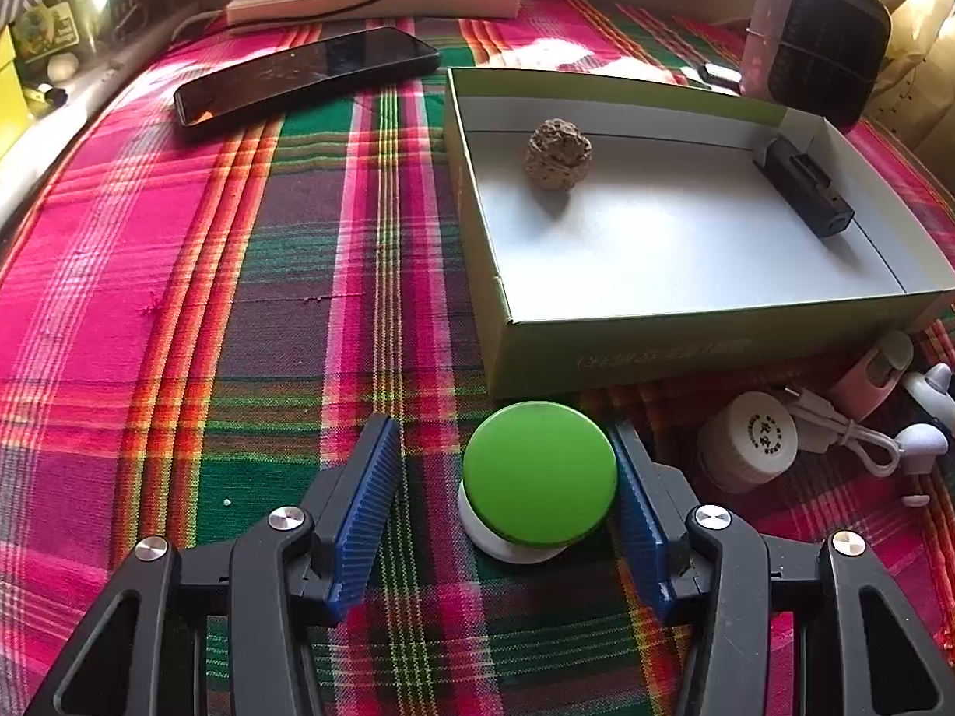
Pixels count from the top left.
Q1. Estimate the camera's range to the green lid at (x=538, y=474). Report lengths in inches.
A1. Somewhere near 3.8 in.

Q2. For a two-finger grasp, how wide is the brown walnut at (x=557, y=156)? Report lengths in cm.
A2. About 2.6 cm, judging by the image.

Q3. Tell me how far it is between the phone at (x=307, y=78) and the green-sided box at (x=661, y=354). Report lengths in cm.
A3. About 23.2 cm.

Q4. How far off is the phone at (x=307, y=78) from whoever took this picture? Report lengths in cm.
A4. Looks like 23.4 cm.

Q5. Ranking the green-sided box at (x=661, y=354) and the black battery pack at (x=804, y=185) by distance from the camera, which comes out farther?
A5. The black battery pack, by depth.

